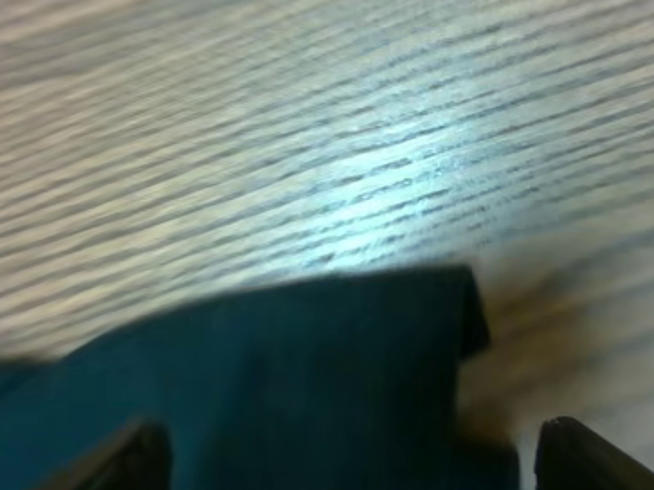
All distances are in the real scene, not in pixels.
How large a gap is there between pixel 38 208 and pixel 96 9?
54 millimetres

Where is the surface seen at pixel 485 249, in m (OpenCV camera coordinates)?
(0.036, 0.001, 0.132)

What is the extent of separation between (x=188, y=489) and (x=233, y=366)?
3.1 cm

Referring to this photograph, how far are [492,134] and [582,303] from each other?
4.3cm

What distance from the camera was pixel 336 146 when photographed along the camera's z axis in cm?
14.0

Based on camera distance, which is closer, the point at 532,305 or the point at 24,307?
the point at 532,305

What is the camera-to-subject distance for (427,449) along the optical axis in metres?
0.13

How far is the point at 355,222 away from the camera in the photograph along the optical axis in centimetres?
13.8

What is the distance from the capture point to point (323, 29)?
14.2 centimetres

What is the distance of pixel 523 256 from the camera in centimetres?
13.0

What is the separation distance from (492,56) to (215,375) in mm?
100

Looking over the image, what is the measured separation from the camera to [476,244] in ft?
0.43

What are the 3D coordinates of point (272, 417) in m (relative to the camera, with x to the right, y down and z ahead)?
(-0.013, 0.040, 0.139)

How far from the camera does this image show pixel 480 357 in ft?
0.43

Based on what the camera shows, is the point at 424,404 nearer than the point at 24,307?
Yes

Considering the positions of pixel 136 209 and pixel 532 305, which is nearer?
pixel 532 305

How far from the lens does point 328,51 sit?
14.1 centimetres

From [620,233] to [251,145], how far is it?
88mm

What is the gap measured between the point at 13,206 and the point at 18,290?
0.074 feet

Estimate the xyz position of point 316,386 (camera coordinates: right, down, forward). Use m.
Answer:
(-0.002, 0.033, 0.137)

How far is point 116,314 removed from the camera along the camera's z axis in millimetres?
150
